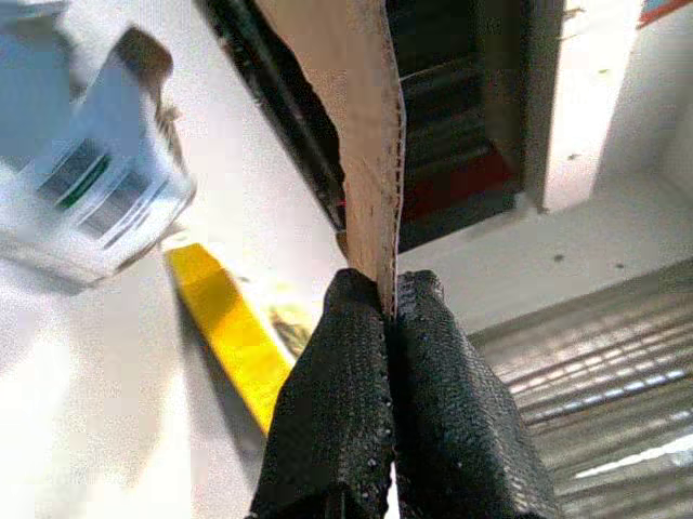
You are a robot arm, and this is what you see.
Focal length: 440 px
Am I right that the point at (185,238) is closer to the camera than the point at (295,407), or not?
A. Yes B. No
B
Is it the point at (278,283) or the point at (88,303) that's closer to the camera?
A. the point at (88,303) B. the point at (278,283)
A
The point at (81,191) is it farther from camera than the point at (204,382)?
A. Yes B. No
B
Range to the point at (175,253)?
A. 0.255 m B. 0.430 m C. 0.089 m D. 0.151 m
A
In the actual world, the point at (81,191) is how far from the point at (204,382)?
A. 0.057 m B. 0.131 m C. 0.086 m
B
